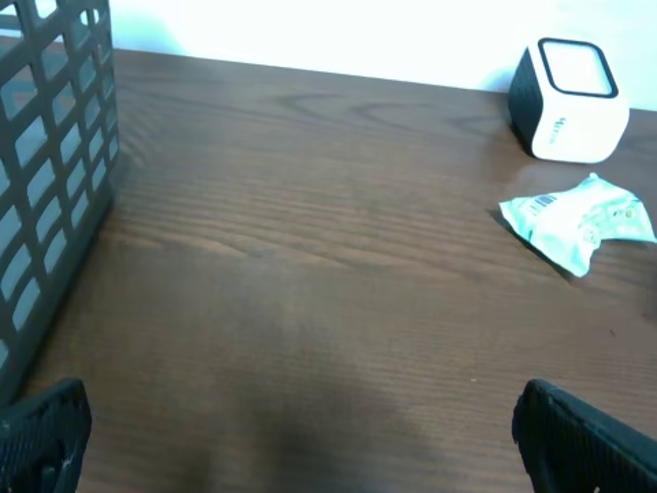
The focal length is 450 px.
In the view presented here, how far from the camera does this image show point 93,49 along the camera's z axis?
0.259 meters

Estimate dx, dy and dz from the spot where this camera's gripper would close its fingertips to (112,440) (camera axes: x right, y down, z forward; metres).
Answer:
(-0.098, 0.061, 0.114)

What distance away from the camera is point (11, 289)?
0.200 m

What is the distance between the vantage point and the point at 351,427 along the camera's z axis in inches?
9.21

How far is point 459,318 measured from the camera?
299mm

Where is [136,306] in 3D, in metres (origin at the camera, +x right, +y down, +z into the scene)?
(-0.119, 0.037, 0.267)

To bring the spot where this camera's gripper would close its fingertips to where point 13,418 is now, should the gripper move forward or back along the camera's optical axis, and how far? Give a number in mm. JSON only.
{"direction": "back", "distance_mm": 22}

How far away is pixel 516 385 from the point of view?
0.268 metres

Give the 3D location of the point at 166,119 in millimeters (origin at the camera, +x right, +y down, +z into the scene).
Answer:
(-160, -125, 428)

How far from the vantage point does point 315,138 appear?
439 mm

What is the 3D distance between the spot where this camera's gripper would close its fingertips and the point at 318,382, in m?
0.160

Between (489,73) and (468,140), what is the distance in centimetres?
15.1

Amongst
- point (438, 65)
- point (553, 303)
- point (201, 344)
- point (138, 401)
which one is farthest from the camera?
point (438, 65)

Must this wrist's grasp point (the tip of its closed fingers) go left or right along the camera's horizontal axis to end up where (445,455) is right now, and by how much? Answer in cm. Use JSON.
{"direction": "right", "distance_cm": 6.7}

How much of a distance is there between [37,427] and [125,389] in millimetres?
165

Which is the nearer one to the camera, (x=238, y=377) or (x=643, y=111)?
(x=238, y=377)

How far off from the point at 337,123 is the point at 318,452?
1.103ft

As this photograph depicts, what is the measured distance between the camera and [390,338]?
0.279 meters

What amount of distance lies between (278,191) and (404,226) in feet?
0.351

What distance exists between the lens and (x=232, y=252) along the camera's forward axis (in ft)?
1.021

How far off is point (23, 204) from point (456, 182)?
341 mm

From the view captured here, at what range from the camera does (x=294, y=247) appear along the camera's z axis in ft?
1.067

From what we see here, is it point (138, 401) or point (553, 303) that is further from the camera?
point (553, 303)

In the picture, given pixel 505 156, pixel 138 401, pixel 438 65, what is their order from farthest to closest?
pixel 438 65
pixel 505 156
pixel 138 401

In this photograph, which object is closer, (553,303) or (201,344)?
(201,344)

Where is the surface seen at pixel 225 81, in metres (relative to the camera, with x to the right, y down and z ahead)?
(-0.119, -0.190, 0.504)

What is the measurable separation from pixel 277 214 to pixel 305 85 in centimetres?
24.2
